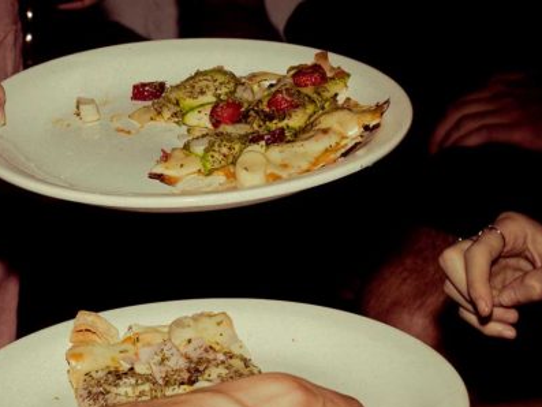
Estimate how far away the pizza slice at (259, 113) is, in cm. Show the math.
Endpoints: (161, 152), (382, 120)
Physical size ~ 12.3 cm
Size in pixels = sqrt((382 - 161)**2 + (152 - 120)**2) = 223 px
Focal length ~ 1840 px
Depth = focal length * physical size / size in pixels = 1840 * 12.3 / 223 = 101.5 cm
